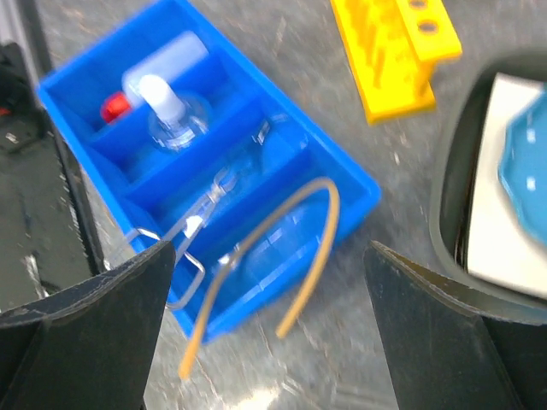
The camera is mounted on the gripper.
the tubing near <320, 184> from gripper fingertips (centimeters):
18.9
TCP to the bottle near <179, 120> along tool axis (centimeters):
21.5
lateral gap to the bottle near <179, 120> (centimeters):
9.3 to the left
